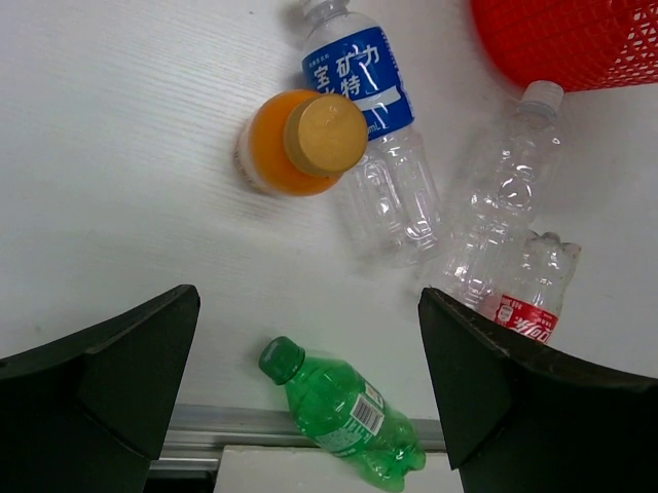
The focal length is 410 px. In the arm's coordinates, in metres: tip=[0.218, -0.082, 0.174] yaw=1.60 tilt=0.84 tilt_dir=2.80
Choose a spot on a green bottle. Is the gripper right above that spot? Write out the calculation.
Green bottle: pixel (339, 410)
Spot straight below the gripper: (233, 249)
Gap right in the picture ≈ 0.063 m
Gap up in the picture ≈ -0.111 m
Picture right, in the arm's axes = (cos(yaw), sin(yaw)) = (cos(1.60), sin(1.60)) = (-0.029, 1.000)
Picture up, in the arm's axes = (-sin(yaw), cos(yaw)) = (-1.000, -0.029)
Move = gap right × picture right + gap up × picture up = 0.063 × (-0.029, 1.000) + (-0.111) × (-1.000, -0.029) = (0.109, 0.066) m
Goal = tip + move = (0.218, -0.082) + (0.109, 0.066) = (0.327, -0.016) m
Length of the move = √(0.109² + 0.066²) = 0.127 m
Lined up (within 0.02 m)? 0.127 ≥ 0.02, so no
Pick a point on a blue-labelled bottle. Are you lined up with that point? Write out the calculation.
Blue-labelled bottle: pixel (348, 62)
Spot straight below the gripper: (233, 249)
Gap right in the picture ≈ 0.066 m
Gap up in the picture ≈ 0.124 m
Picture right, in the arm's axes = (cos(yaw), sin(yaw)) = (cos(1.60), sin(1.60)) = (-0.029, 1.000)
Picture up, in the arm's axes = (-sin(yaw), cos(yaw)) = (-1.000, -0.029)
Move = gap right × picture right + gap up × picture up = 0.066 × (-0.029, 1.000) + 0.124 × (-1.000, -0.029) = (-0.126, 0.062) m
Goal = tip + move = (0.218, -0.082) + (-0.126, 0.062) = (0.092, -0.020) m
Length of the move = √((-0.126)² + 0.062²) = 0.140 m
Lined up (within 0.02 m)? 0.140 ≥ 0.02, so no
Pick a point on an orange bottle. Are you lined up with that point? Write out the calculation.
Orange bottle: pixel (304, 138)
Spot straight below the gripper: (233, 249)
Gap right in the picture ≈ 0.016 m
Gap up in the picture ≈ 0.065 m
Picture right, in the arm's axes = (cos(yaw), sin(yaw)) = (cos(1.60), sin(1.60)) = (-0.029, 1.000)
Picture up, in the arm's axes = (-sin(yaw), cos(yaw)) = (-1.000, -0.029)
Move = gap right × picture right + gap up × picture up = 0.016 × (-0.029, 1.000) + 0.065 × (-1.000, -0.029) = (-0.065, 0.014) m
Goal = tip + move = (0.218, -0.082) + (-0.065, 0.014) = (0.153, -0.068) m
Length of the move = √((-0.065)² + 0.014²) = 0.066 m
Lined up (within 0.02 m)? 0.066 ≥ 0.02, so no
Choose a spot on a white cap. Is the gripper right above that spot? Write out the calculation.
White cap: pixel (547, 92)
Spot straight below the gripper: (233, 249)
Gap right in the picture ≈ 0.257 m
Gap up in the picture ≈ 0.128 m
Picture right, in the arm's axes = (cos(yaw), sin(yaw)) = (cos(1.60), sin(1.60)) = (-0.029, 1.000)
Picture up, in the arm's axes = (-sin(yaw), cos(yaw)) = (-1.000, -0.029)
Move = gap right × picture right + gap up × picture up = 0.257 × (-0.029, 1.000) + 0.128 × (-1.000, -0.029) = (-0.135, 0.253) m
Goal = tip + move = (0.218, -0.082) + (-0.135, 0.253) = (0.083, 0.171) m
Length of the move = √((-0.135)² + 0.253²) = 0.287 m
Lined up (within 0.02 m)? 0.287 ≥ 0.02, so no
